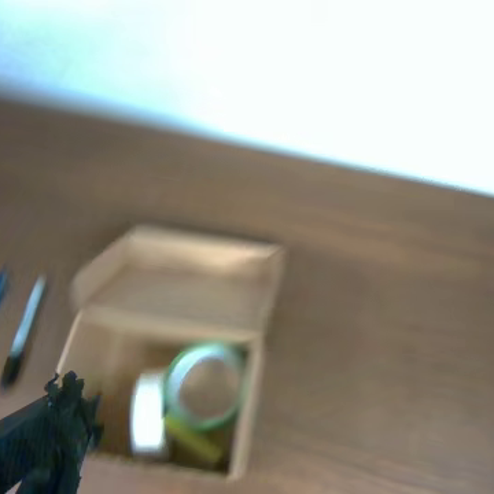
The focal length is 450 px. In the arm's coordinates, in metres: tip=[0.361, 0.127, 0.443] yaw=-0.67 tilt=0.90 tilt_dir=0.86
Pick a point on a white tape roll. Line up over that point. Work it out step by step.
White tape roll: pixel (148, 398)
Spot straight below the gripper: (288, 458)
Gap right in the picture ≈ -0.141 m
Gap up in the picture ≈ 0.050 m
Picture right, in the arm's axes = (cos(yaw), sin(yaw)) = (cos(-0.67), sin(-0.67)) = (0.784, -0.621)
Picture up, in the arm's axes = (-sin(yaw), cos(yaw)) = (0.621, 0.784)
Move = gap right × picture right + gap up × picture up = -0.141 × (0.784, -0.621) + 0.050 × (0.621, 0.784) = (-0.079, 0.127) m
Target = tip + move = (0.361, 0.127) + (-0.079, 0.127) = (0.282, 0.254) m
Length of the move = √((-0.079)² + 0.127²) = 0.150 m
Lined up before moving (within 0.02 m)? 0.150 ≥ 0.02, so no
